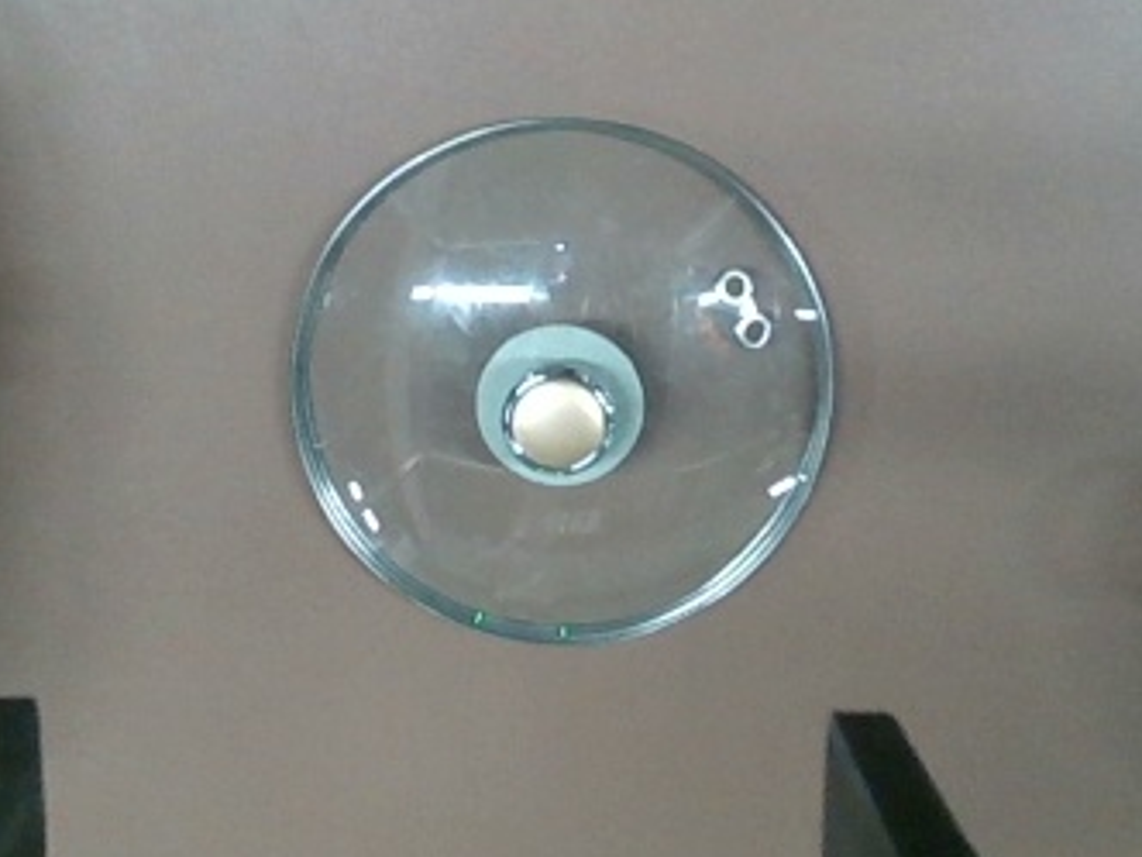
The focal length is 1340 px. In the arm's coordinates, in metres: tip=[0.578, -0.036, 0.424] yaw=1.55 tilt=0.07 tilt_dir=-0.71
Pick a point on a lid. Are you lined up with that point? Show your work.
Lid: at (565, 359)
Spot straight below the gripper: (543, 279)
Gap right in the image ~ 0.011 m
Gap up in the image ~ -0.027 m
Image right, in the arm's axes = (cos(yaw), sin(yaw)) = (cos(1.55), sin(1.55)) = (0.021, 1.000)
Image up, in the arm's axes = (-sin(yaw), cos(yaw)) = (-1.000, 0.021)
Move = gap right * image right + gap up * image up = 0.011 * (0.021, 1.000) + (-0.027) * (-1.000, 0.021) = (0.027, 0.010) m
Target = tip + move = (0.578, -0.036) + (0.027, 0.010) = (0.605, -0.026) m
Length of the move = sqrt(0.027**2 + 0.010**2) = 0.029 m
Lined up (within 0.02 m)? 0.029 >= 0.02, so no
